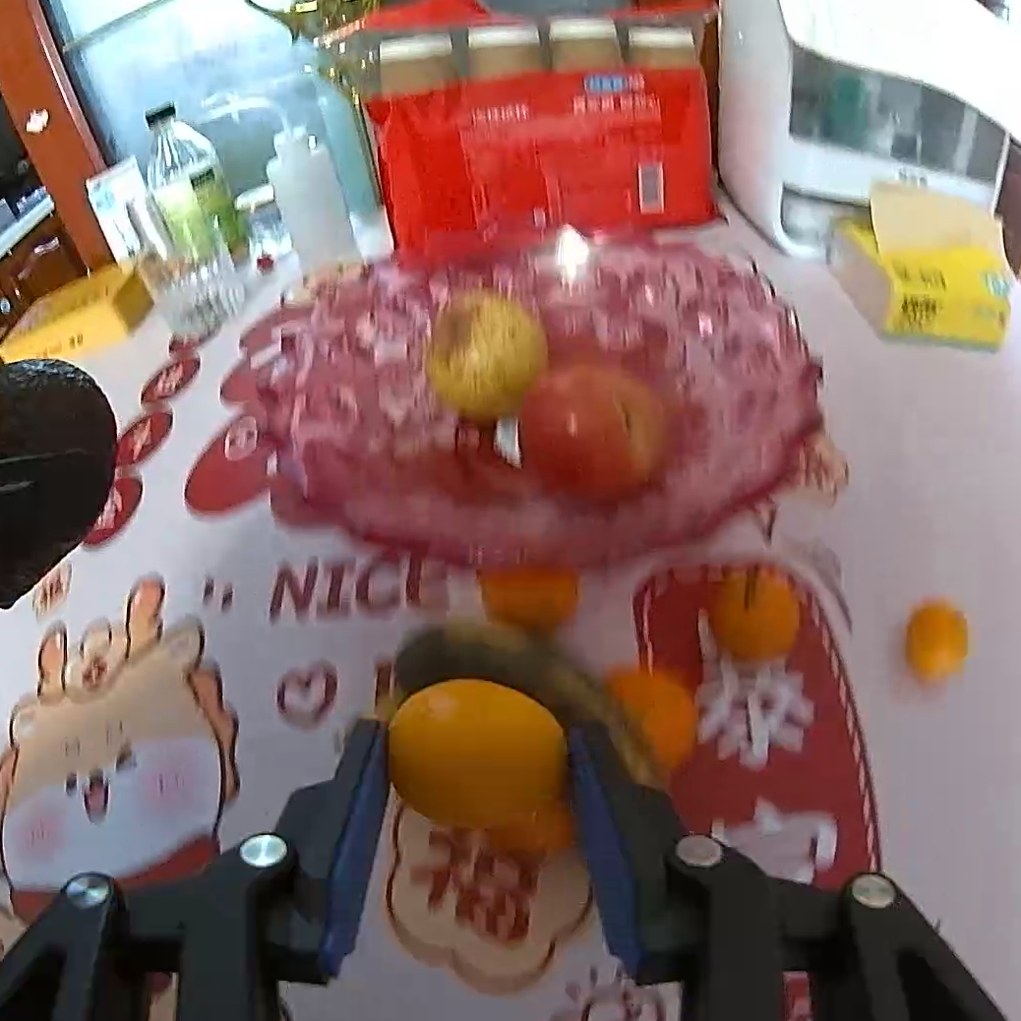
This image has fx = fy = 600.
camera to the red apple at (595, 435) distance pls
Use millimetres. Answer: About 256 millimetres
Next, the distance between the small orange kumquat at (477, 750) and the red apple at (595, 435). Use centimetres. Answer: About 18.5 centimetres
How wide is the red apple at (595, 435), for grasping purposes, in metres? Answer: About 0.068 metres
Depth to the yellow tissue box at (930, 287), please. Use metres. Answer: About 0.306 metres
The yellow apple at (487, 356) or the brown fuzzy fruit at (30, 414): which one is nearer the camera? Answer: The brown fuzzy fruit
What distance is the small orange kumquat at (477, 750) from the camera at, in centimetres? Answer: About 10.6 centimetres
